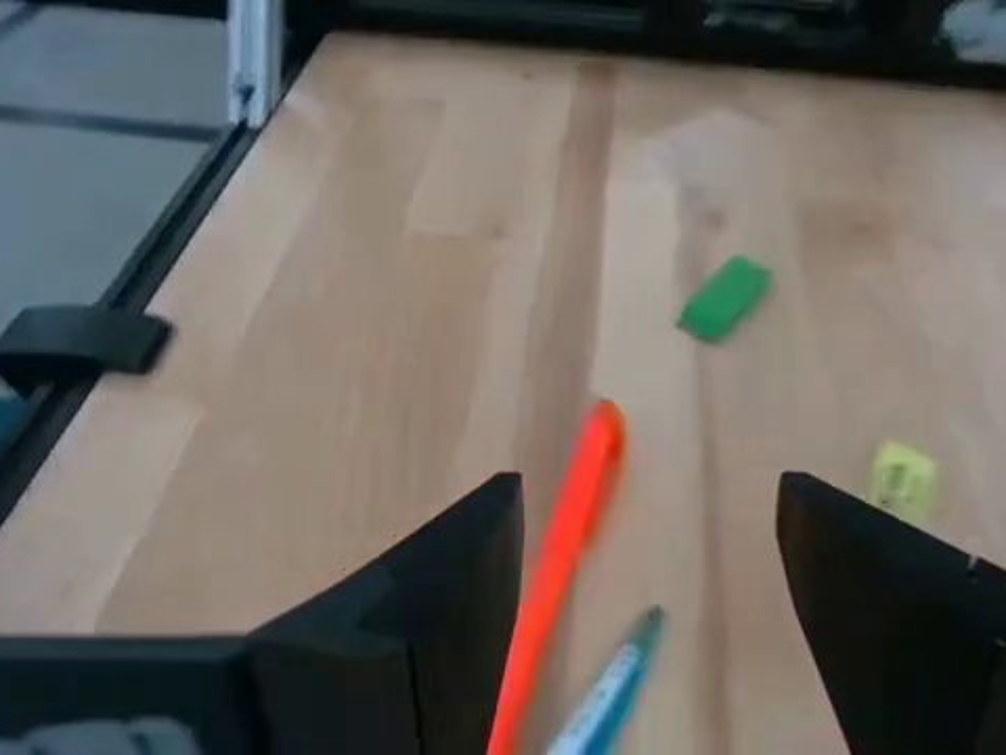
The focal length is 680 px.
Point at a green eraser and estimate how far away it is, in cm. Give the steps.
Pixel: (728, 296)
Opposite edges: (705, 281), (741, 317)
Size in pixels = sqrt((741 - 705)^2 + (317 - 281)^2) = 51 px
Real size ≈ 2.3 cm
Depth = focal length * real size / size in pixels = 680 * 2.3 / 51 = 30.7 cm
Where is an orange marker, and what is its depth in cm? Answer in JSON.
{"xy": [596, 454], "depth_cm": 23.4}
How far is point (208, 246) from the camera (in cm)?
30.2
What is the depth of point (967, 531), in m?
0.23
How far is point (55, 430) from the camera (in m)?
0.24
